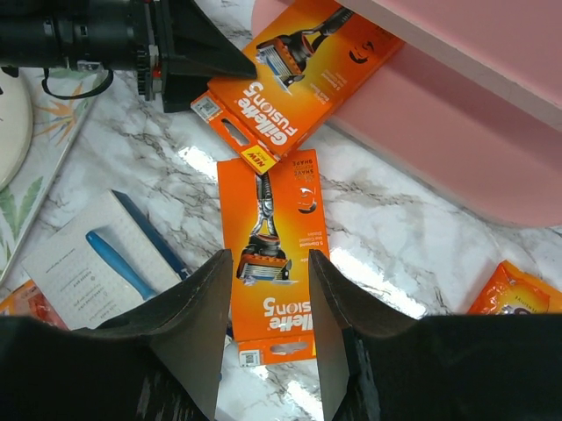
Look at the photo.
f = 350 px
Would a person facing the camera need to reach to their left to get the pink board seen at x=493, y=158? Answer: yes
If a pan meant to centre the pink board seen at x=493, y=158 went the wrong way, which edge of the view would the pink board seen at x=493, y=158 drift toward, right or left? Answer: right
